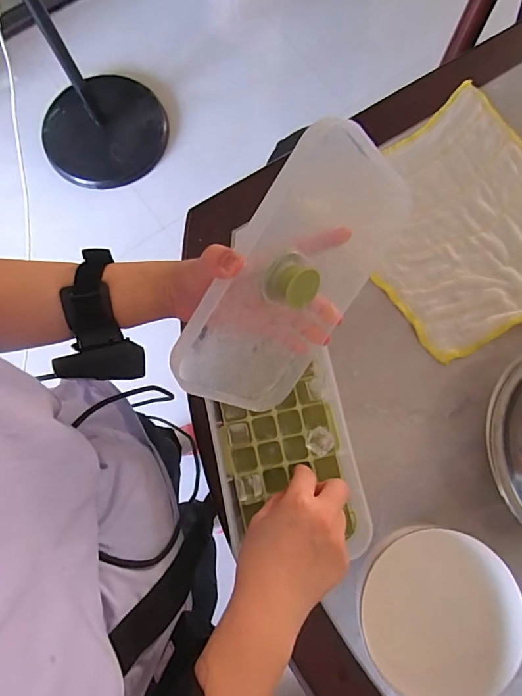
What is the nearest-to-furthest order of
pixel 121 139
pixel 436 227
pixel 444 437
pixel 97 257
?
1. pixel 97 257
2. pixel 444 437
3. pixel 436 227
4. pixel 121 139

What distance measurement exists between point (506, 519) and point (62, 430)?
0.406 meters

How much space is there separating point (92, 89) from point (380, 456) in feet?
4.854

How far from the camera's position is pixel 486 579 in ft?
1.121

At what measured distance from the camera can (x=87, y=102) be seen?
135.0 cm

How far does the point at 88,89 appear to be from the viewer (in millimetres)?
1348

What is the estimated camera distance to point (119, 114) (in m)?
1.362

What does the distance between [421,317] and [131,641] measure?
39.3 centimetres

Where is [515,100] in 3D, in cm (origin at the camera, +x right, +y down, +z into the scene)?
(30.1, -29.2, 49.4)

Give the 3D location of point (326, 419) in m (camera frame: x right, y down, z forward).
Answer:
(0.063, 0.069, 0.403)

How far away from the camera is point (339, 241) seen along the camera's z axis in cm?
33.6

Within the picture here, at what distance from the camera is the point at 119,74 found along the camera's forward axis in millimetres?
1394

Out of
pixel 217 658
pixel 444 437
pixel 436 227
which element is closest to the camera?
pixel 217 658

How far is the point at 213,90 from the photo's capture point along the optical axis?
57.04 inches

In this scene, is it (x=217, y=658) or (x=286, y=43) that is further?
(x=286, y=43)

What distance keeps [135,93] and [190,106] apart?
0.608 feet

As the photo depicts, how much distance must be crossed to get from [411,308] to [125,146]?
1251 millimetres

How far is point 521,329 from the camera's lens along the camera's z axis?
0.437 meters

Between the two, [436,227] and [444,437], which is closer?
[444,437]

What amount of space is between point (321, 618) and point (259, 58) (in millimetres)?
1638

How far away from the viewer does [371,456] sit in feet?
1.361

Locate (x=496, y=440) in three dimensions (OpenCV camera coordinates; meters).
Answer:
(0.203, 0.079, 0.360)
